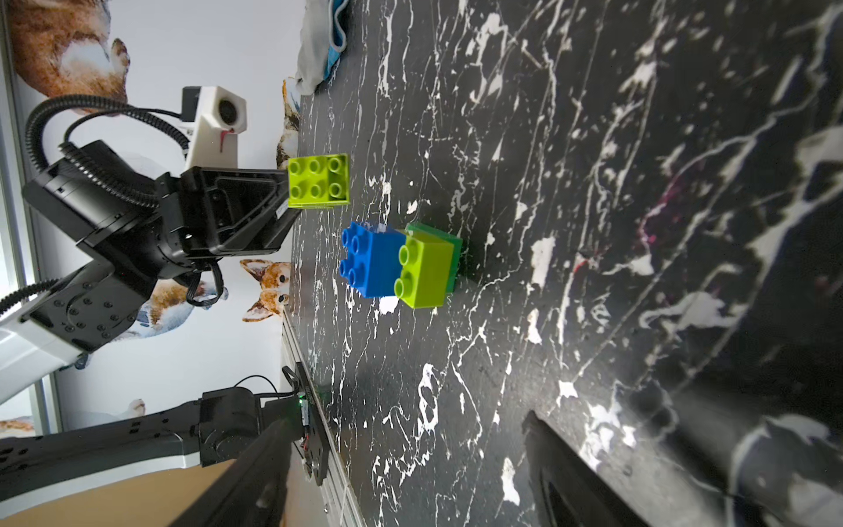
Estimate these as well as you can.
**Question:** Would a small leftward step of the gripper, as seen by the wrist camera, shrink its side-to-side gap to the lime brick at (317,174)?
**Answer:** yes

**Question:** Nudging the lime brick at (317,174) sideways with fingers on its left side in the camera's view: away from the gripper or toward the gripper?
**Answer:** toward the gripper

